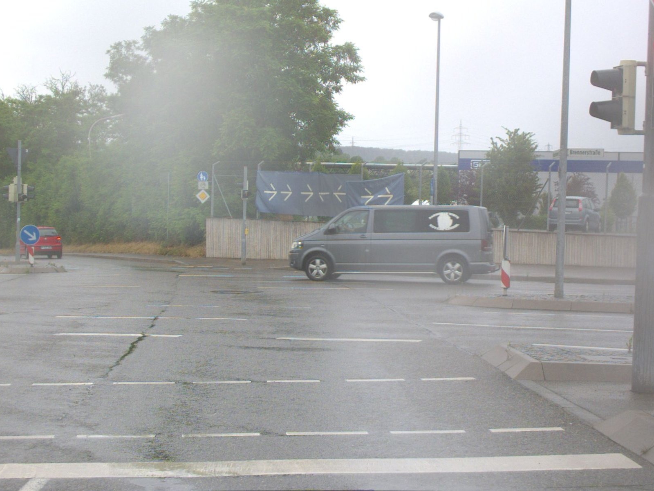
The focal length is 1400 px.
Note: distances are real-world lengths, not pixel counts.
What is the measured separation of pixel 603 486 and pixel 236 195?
4729 cm

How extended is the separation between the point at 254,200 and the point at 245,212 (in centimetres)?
70

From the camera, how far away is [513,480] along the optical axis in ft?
26.6

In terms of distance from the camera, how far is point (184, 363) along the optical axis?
14.6m

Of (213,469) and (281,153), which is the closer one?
(213,469)

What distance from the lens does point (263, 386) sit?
12546mm

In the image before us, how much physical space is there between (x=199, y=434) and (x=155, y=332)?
8948 mm

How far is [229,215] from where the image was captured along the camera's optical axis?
54.8m

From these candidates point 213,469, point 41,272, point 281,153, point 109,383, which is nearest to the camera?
point 213,469

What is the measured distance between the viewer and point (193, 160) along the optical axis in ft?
199

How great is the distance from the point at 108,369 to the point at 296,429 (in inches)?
173

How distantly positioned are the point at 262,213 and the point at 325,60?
6653 millimetres

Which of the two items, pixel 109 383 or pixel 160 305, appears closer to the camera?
pixel 109 383

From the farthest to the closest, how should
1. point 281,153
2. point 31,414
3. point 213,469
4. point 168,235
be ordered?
point 168,235 → point 281,153 → point 31,414 → point 213,469

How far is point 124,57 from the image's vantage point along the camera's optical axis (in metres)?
63.8

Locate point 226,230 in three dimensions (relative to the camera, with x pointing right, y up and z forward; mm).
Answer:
(-3773, 564, 52446)

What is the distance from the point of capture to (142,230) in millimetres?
71135

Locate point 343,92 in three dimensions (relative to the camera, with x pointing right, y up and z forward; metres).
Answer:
(0.68, 6.21, 57.24)

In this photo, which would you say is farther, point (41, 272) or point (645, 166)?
point (41, 272)

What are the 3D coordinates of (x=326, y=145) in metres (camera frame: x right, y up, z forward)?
(-0.02, 3.89, 54.55)

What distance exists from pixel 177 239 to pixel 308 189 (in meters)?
14.4

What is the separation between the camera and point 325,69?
53.9 m

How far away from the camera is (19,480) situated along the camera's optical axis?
7988mm
